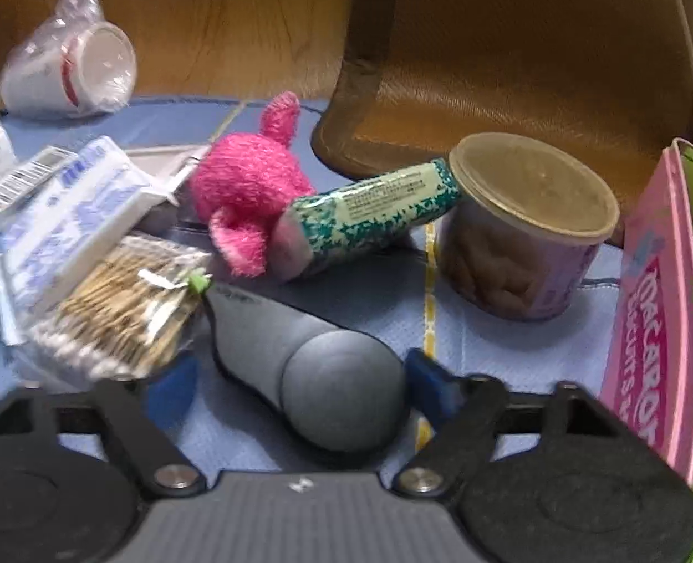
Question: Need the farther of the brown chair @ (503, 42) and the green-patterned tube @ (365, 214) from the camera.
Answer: My answer is the brown chair.

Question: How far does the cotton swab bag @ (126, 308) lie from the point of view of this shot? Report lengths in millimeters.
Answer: Somewhere near 152 millimeters.

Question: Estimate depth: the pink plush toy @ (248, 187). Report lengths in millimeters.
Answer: It's 179 millimeters away.

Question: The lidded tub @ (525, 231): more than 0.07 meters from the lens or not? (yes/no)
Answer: yes

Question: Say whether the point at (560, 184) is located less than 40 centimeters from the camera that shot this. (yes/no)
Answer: yes

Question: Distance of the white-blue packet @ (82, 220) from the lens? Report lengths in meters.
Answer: Roughly 0.176 meters.

